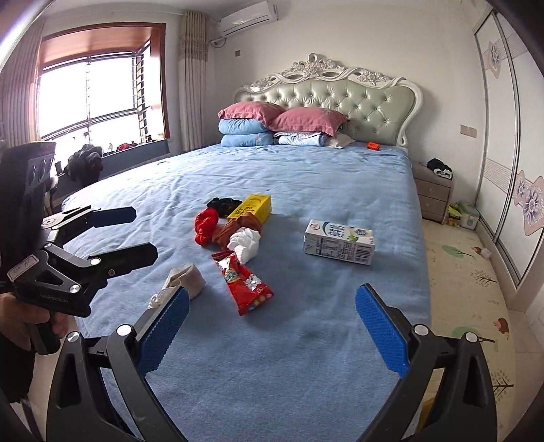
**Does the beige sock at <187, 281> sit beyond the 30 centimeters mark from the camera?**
no

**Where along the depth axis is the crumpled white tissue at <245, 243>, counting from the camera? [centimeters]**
29.8 centimeters

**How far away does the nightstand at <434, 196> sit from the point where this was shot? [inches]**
51.9 inches

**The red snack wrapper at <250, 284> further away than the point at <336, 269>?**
no

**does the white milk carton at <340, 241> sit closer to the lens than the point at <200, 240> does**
yes

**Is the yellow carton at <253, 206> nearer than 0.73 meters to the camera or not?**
yes

